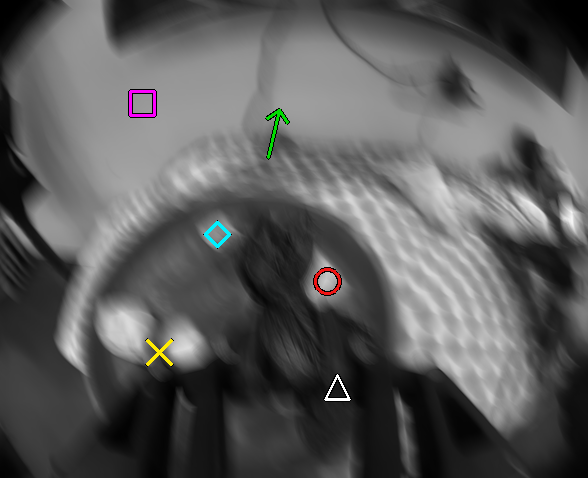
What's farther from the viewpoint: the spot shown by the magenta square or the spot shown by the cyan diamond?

the spot shown by the magenta square

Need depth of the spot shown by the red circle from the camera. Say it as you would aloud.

twenty centimetres

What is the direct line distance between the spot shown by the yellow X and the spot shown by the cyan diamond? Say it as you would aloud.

fourteen centimetres

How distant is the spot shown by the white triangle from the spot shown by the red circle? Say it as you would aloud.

fourteen centimetres

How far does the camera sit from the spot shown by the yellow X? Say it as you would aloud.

nineteen centimetres

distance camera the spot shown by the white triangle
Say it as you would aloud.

six centimetres

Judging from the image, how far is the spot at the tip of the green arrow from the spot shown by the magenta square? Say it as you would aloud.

thirty-two centimetres

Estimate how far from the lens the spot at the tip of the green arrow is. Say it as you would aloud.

thirty-nine centimetres

